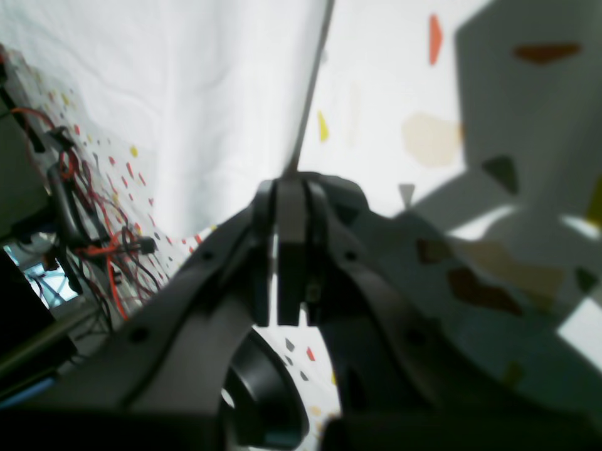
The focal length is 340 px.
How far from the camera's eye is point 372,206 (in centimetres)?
11.4

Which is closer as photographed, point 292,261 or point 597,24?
point 597,24

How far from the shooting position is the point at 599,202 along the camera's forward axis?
0.238 feet

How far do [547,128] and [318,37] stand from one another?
0.062 m

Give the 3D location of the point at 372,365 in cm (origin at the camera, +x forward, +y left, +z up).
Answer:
(7.0, -1.4, -2.9)

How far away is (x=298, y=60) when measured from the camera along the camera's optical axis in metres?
0.105

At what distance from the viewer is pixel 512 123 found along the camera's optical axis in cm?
7.7

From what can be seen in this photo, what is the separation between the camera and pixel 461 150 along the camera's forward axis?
0.086 m

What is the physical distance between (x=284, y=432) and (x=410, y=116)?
0.705 ft

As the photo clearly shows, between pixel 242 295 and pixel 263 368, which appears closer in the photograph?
pixel 242 295

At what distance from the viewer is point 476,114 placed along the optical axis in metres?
0.081

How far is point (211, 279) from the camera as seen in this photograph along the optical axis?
0.076 meters

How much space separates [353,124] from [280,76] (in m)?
0.030

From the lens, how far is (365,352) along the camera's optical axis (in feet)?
0.240

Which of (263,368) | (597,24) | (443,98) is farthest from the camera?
(263,368)

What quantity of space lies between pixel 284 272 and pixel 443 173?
50 mm

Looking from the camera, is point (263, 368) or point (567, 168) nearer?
point (567, 168)

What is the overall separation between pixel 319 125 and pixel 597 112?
70 mm

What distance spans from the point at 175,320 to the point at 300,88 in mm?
81

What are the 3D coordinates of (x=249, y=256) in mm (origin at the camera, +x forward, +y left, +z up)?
(88, 14, -8)

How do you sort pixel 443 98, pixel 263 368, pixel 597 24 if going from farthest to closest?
pixel 263 368
pixel 443 98
pixel 597 24

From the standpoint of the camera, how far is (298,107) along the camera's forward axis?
0.114 metres

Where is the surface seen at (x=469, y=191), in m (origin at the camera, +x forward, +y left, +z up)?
(0.090, -0.044, 0.009)
